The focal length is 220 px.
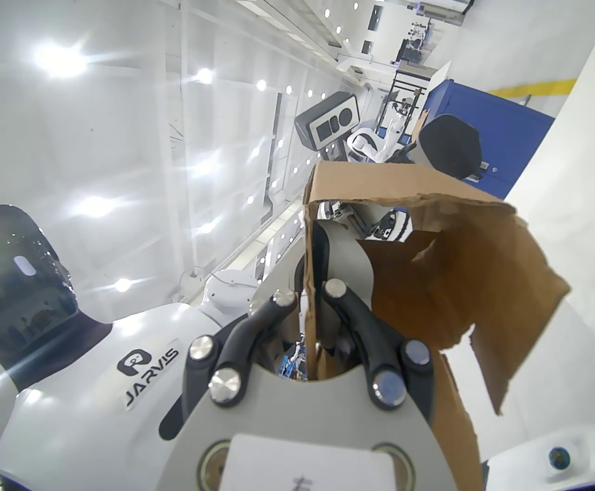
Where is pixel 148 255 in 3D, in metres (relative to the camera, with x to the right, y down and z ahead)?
(-2.773, 0.437, 3.854)

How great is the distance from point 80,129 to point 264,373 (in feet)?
13.589

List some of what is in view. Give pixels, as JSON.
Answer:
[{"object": "cardboard box", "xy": [308, 261]}]

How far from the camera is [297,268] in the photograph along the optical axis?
0.103 m

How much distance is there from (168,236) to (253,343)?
4.755 meters

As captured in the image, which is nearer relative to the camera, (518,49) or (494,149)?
(494,149)

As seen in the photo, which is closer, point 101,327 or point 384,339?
point 384,339

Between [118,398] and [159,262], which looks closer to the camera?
[118,398]

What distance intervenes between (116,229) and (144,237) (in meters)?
0.459

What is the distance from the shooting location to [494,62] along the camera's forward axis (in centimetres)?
233.6

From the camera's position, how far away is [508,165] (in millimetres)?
930

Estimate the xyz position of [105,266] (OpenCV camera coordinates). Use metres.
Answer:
(-3.129, 0.558, 3.296)

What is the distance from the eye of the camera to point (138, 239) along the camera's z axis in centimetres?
365.9

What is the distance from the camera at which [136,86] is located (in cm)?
306.6

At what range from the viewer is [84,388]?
0.204 meters

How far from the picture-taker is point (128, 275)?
142.99 inches

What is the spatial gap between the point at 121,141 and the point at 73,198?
41.28 inches

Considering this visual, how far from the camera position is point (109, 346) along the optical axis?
0.258 m
